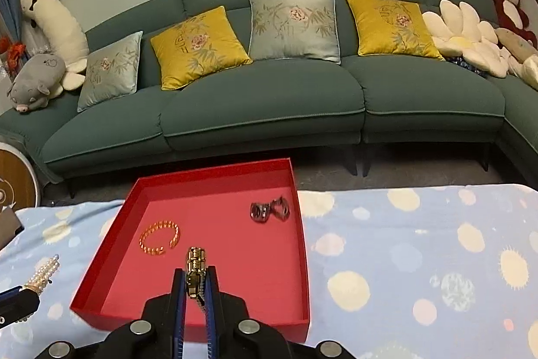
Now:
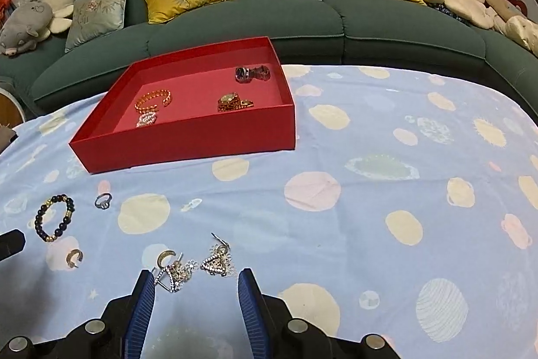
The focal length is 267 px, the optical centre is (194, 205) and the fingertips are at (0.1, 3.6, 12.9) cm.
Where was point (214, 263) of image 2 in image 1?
out of view
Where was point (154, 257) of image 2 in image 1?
out of view
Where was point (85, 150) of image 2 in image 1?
[85, 315]
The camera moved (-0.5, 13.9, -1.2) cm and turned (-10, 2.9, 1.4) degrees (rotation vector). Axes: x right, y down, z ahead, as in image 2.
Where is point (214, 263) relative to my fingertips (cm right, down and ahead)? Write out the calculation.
Match in image 1: out of view, so can't triangulate
Depth by eye ≈ 18.9 cm
Right of the camera = (x − centre x) × depth / focal length = (214 − 194) × 18.9 / 267 = 1.4 cm
Down from the camera = (y − centre y) × depth / focal length = (263 − 205) × 18.9 / 267 = 4.1 cm
Offset = (right, down, depth) − fingertips = (1.4, 4.1, 18.9) − (0.1, 3.6, 12.9) = (1.3, 0.5, 6.0) cm
Between the fingers? no
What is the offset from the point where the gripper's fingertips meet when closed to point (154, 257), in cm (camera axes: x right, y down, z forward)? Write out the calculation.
Match in image 1: out of view, so can't triangulate
Depth by eye ≈ 20.6 cm
Right of the camera = (x − centre x) × depth / focal length = (154 − 194) × 20.6 / 267 = -3.1 cm
Down from the camera = (y − centre y) × depth / focal length = (257 − 205) × 20.6 / 267 = 4.0 cm
Offset = (right, down, depth) − fingertips = (-3.1, 4.0, 20.6) − (0.1, 3.6, 12.9) = (-3.2, 0.4, 7.7) cm
Between the fingers? no
